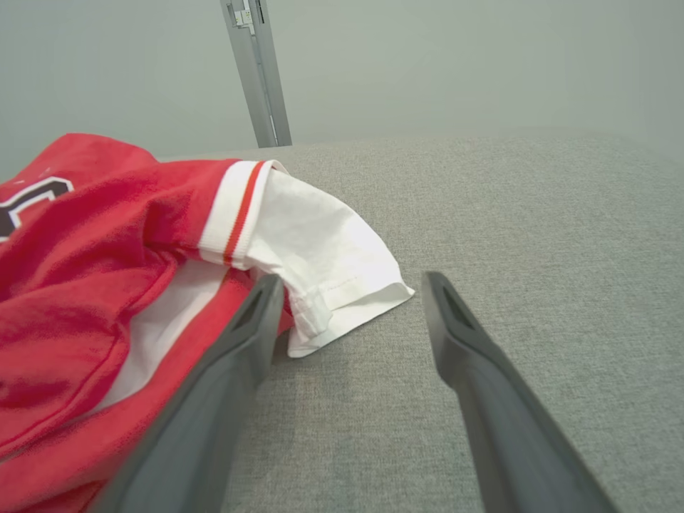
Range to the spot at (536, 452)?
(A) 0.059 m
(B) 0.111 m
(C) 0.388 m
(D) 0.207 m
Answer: A
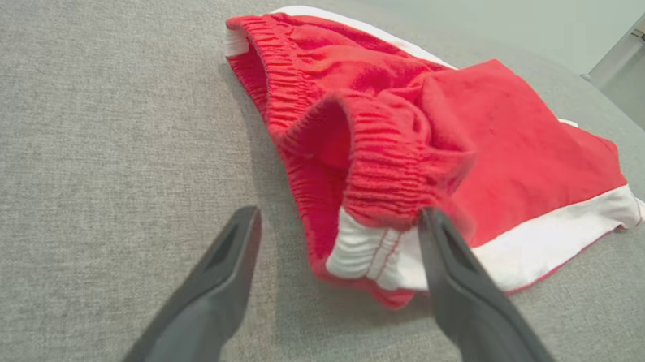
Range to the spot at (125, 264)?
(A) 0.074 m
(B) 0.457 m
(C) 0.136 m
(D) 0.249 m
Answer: C
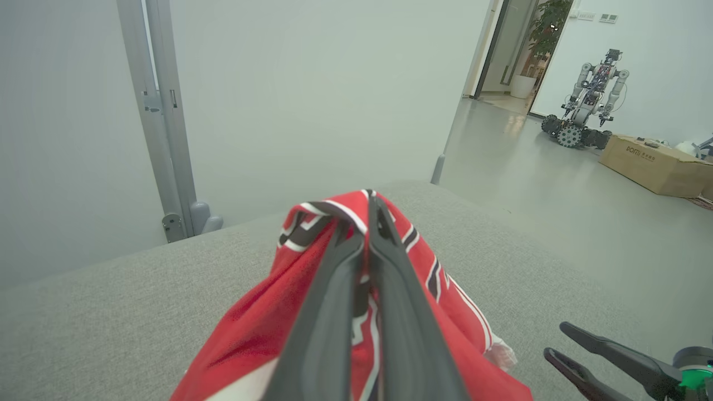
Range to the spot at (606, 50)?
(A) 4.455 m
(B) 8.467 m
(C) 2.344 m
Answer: C
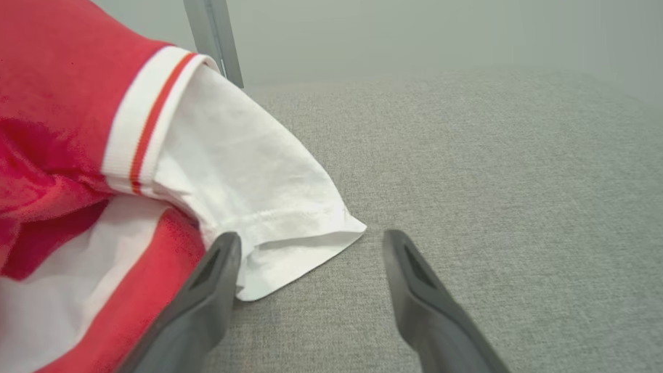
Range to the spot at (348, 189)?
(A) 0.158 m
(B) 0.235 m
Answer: B
